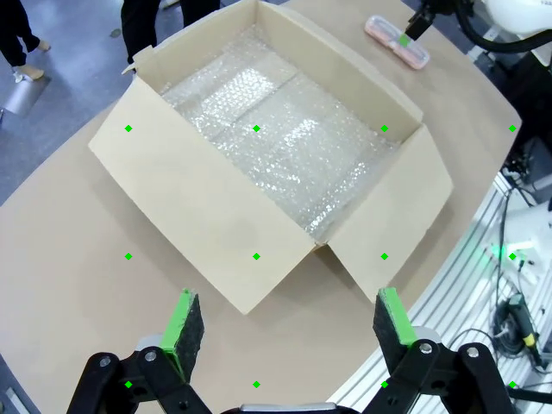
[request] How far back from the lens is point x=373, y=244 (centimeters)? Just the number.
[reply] 38.2
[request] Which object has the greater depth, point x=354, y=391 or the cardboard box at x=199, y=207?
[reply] point x=354, y=391
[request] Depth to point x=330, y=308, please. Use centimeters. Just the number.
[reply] 44.0
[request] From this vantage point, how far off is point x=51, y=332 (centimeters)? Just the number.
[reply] 36.7
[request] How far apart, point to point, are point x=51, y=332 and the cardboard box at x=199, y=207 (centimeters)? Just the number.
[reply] 31.3
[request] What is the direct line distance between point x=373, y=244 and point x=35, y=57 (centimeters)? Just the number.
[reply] 233.7
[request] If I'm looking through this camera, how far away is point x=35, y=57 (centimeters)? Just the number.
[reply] 147.4
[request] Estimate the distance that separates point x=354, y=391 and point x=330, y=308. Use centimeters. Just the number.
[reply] 24.2
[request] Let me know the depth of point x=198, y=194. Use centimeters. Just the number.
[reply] 37.7
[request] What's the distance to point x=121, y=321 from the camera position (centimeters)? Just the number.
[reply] 39.3
